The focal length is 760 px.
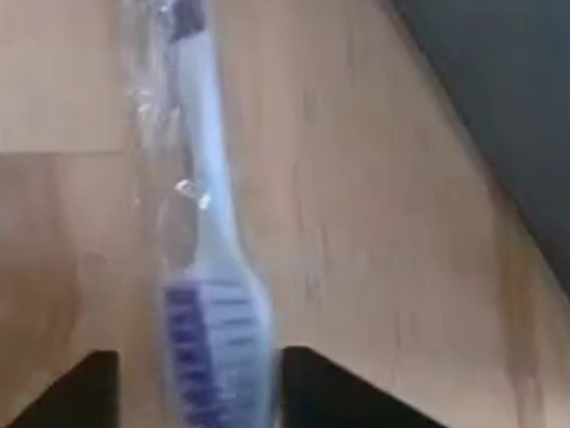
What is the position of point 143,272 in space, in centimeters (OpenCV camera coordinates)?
(-2.2, 0.9, 11.4)

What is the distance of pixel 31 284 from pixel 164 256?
0.02 metres

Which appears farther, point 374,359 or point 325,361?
point 374,359

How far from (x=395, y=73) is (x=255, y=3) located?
0.085ft

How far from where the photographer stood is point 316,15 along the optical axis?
0.425ft

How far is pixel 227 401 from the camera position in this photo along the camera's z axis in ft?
0.34

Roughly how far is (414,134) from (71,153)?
56 mm

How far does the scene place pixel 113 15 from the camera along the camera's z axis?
119 mm

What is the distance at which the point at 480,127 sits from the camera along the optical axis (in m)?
0.13

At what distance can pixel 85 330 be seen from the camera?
0.11 m

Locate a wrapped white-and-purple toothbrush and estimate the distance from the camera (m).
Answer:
(192,270), 0.115 m

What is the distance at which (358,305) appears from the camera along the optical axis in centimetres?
12.4

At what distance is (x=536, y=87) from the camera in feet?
0.44

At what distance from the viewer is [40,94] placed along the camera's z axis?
113mm

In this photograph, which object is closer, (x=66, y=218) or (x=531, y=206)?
(x=66, y=218)

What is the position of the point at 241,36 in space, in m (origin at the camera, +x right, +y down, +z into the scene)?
(-0.007, -0.029, 0.125)
